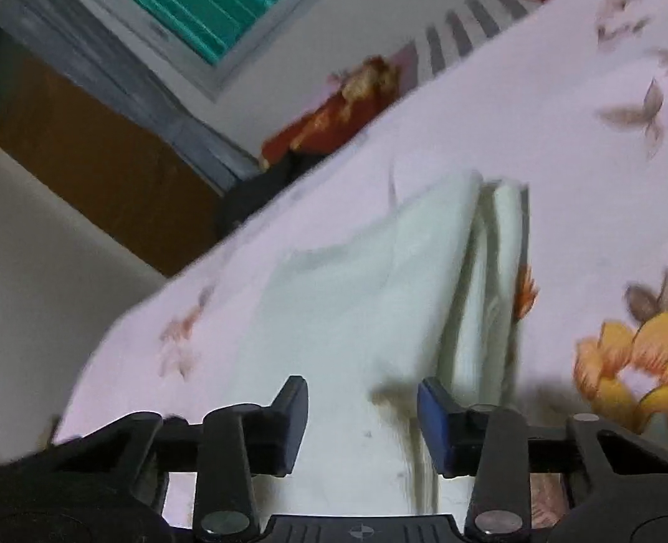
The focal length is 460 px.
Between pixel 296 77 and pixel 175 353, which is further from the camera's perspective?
pixel 296 77

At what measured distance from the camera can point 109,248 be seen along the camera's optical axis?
2.579 meters

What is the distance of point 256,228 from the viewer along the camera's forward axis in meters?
0.585

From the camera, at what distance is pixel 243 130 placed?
2002mm

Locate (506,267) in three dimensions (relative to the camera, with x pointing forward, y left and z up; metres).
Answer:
(0.225, -0.088, 0.002)

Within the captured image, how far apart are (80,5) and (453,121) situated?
2.042m

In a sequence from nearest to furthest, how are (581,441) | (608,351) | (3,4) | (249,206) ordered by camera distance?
1. (581,441)
2. (608,351)
3. (249,206)
4. (3,4)

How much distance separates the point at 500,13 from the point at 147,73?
4.826ft

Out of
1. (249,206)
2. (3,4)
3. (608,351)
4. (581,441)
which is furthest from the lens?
(3,4)

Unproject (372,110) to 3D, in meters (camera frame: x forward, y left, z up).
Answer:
(1.146, -0.096, 0.416)

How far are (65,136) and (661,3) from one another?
255.7 centimetres

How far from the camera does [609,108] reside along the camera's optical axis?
0.234 m

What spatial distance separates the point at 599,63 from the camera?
0.861 ft

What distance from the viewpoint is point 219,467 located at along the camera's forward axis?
0.234 ft

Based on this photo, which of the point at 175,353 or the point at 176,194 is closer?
the point at 175,353

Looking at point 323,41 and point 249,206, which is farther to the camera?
point 323,41

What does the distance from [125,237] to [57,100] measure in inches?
35.95

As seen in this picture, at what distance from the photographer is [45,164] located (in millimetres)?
2236

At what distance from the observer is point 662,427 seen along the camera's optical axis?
126 mm

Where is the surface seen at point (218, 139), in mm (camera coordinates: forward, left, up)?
(1964, 518, 584)

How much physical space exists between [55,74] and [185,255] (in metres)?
1.266

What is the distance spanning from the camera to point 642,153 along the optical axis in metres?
0.198

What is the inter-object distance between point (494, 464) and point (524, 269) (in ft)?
0.551
